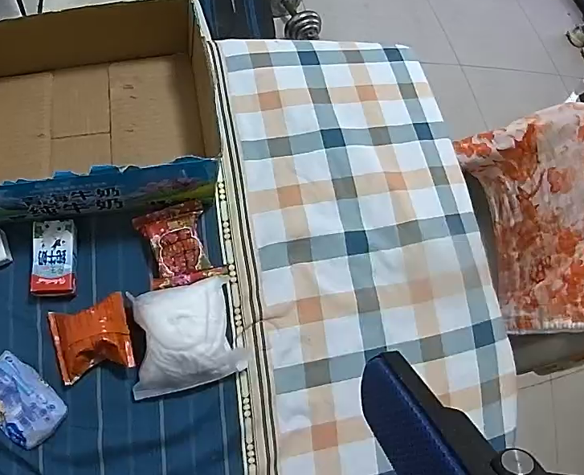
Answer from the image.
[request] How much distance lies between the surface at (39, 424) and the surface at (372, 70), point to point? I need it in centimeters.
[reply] ~66.0 centimeters
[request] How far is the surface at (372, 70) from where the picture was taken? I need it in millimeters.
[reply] It's 733 millimeters away.
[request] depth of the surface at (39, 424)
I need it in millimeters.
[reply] The surface at (39, 424) sits about 442 millimeters away.
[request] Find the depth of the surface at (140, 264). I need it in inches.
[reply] 22.0 inches from the camera.
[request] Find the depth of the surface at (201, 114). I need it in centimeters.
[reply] Its depth is about 63.5 centimeters.
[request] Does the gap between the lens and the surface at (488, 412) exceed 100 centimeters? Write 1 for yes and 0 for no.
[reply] 0
